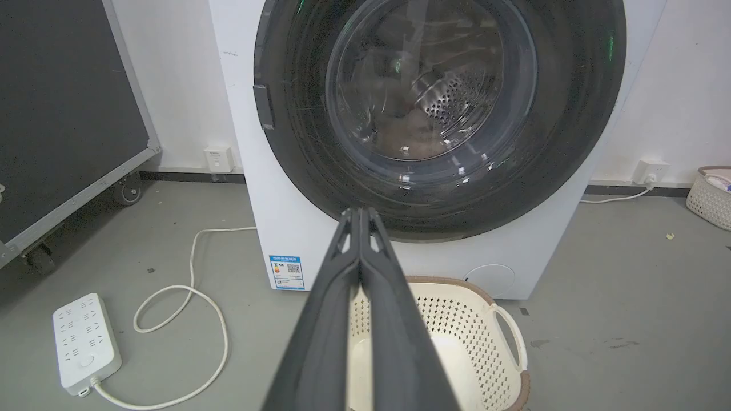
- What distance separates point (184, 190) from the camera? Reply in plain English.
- 112.4 centimetres, roughly.
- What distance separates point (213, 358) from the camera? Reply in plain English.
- 56.0 centimetres, roughly.
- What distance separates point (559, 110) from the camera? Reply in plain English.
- 38.1 centimetres, roughly.
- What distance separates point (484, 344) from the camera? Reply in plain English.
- 51.0 centimetres, roughly.
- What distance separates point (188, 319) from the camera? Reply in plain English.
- 63.4 centimetres, roughly.
